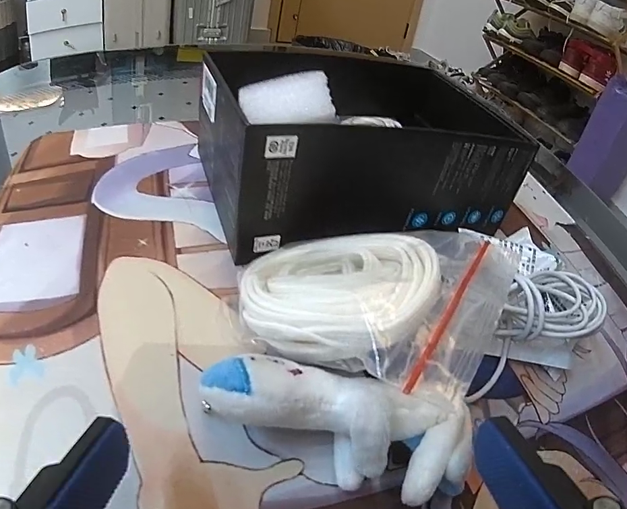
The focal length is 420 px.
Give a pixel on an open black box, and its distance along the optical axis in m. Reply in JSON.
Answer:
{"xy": [360, 175], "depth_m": 0.188}

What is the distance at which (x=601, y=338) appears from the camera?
0.213 meters

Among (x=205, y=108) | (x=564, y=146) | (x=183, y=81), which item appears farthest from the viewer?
(x=564, y=146)

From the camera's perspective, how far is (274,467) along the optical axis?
130mm

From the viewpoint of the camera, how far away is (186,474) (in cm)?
12.1

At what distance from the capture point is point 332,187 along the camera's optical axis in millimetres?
188

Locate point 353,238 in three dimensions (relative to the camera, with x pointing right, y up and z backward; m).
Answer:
(0.017, 0.007, -0.171)

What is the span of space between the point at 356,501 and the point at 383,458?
0.023 meters

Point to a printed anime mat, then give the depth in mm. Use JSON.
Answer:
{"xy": [144, 363], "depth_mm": 151}

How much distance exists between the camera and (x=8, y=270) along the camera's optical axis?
0.170 meters

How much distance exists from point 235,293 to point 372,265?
69 mm

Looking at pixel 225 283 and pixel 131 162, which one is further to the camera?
pixel 131 162

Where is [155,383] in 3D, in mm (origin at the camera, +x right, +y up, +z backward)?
(-61, -49, -145)

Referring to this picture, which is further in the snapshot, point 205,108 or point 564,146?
point 564,146

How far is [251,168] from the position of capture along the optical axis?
6.50 inches

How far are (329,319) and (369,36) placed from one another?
8.793 feet

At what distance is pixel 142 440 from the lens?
5.01 inches

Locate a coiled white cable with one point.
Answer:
(555, 311)

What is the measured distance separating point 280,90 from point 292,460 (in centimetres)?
14.3

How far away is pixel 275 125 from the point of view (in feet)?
0.512
